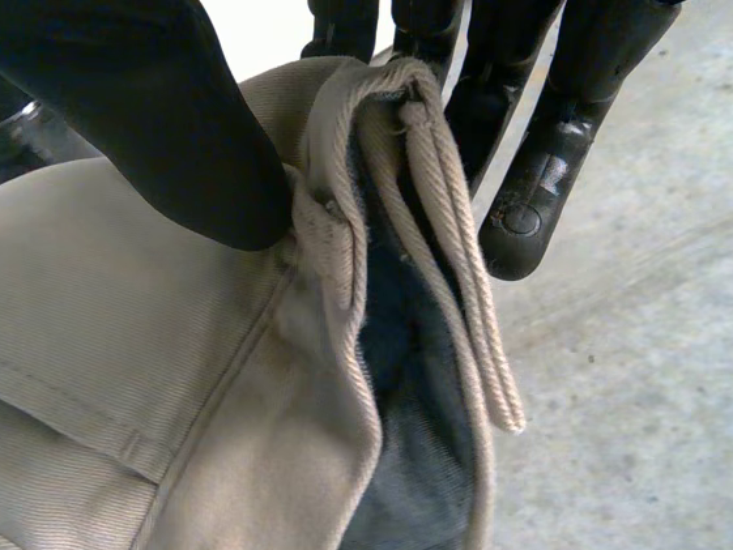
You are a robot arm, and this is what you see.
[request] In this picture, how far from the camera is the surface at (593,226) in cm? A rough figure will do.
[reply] 73 cm
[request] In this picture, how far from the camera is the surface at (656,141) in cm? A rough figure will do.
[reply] 73 cm
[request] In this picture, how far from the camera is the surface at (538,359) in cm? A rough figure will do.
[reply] 71 cm
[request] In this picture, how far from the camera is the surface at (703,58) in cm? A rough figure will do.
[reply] 74 cm
